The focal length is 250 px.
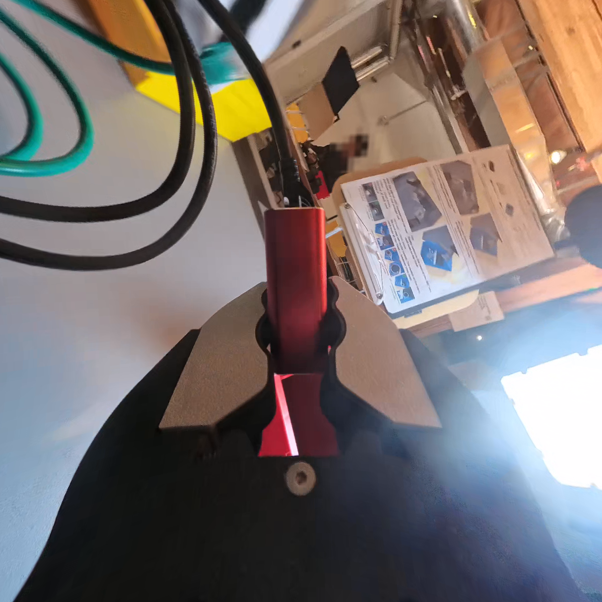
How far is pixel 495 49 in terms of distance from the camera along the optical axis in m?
2.593

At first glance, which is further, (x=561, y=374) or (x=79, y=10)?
(x=561, y=374)

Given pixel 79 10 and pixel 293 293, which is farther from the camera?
pixel 79 10

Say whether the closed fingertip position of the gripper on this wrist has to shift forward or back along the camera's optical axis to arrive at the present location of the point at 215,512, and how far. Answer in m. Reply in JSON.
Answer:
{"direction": "back", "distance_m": 0.099}

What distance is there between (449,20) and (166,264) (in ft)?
15.118

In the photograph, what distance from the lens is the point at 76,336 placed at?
132 millimetres

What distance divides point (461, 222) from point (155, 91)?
0.568 m

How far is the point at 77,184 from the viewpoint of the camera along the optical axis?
0.531ft

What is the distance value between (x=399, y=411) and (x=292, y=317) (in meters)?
0.048

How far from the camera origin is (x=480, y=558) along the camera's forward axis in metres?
0.040

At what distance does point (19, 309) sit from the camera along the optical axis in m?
0.115

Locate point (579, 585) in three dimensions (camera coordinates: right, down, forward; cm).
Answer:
(46.4, 47.3, 42.0)

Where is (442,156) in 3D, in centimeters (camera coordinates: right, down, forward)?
(235.9, -240.0, 419.9)

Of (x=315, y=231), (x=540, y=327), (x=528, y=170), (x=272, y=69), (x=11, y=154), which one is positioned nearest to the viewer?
(x=315, y=231)

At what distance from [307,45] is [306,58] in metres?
0.172

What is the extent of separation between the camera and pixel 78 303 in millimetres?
139

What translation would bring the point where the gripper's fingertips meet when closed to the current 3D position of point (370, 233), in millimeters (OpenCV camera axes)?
(142, -129, 366)

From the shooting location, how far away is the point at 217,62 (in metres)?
0.128

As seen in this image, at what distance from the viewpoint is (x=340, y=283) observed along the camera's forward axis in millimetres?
121

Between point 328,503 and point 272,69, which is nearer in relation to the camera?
point 328,503

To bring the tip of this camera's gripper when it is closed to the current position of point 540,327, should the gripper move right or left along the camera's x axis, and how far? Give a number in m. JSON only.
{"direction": "right", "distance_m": 0.432}

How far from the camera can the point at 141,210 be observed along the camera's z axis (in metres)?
0.108

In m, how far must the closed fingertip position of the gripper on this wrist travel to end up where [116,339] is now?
0.115

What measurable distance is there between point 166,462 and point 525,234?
2.495ft

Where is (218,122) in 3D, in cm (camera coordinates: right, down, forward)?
(-12.6, -27.3, 38.6)

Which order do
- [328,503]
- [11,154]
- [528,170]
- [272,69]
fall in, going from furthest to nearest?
[272,69], [528,170], [11,154], [328,503]

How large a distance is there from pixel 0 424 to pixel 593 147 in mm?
3711
